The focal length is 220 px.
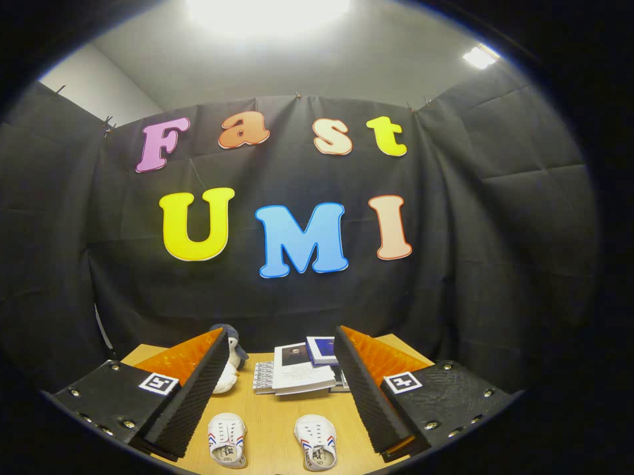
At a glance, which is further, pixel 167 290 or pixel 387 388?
pixel 167 290

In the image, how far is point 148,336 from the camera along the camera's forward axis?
0.674m

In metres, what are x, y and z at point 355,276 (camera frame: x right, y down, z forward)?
(0.156, 0.173, 0.840)

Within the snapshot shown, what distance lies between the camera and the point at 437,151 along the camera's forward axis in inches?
32.68

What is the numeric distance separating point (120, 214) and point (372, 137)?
4.193ft

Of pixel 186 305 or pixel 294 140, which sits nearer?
pixel 186 305

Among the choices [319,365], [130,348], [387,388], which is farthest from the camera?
[130,348]

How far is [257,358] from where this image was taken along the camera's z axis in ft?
2.254

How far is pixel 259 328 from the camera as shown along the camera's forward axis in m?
0.763

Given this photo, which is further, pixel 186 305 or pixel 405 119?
pixel 405 119

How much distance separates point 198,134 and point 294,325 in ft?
3.538

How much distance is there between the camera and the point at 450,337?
0.703 metres

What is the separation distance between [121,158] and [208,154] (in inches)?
22.83

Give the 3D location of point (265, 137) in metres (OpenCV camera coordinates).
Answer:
(-0.213, -0.516, 0.853)

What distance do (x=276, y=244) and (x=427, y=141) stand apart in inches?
35.97

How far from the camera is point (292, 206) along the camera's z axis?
2.725 feet

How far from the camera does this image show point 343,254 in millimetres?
840

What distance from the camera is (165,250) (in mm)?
735

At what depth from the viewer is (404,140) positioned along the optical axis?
2.995 ft

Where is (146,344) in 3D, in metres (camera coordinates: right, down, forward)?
(-0.761, 0.569, 0.640)

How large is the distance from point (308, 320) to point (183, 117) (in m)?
1.298

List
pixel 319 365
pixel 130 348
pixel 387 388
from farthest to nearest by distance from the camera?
pixel 130 348
pixel 319 365
pixel 387 388

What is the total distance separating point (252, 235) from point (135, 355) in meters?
0.796
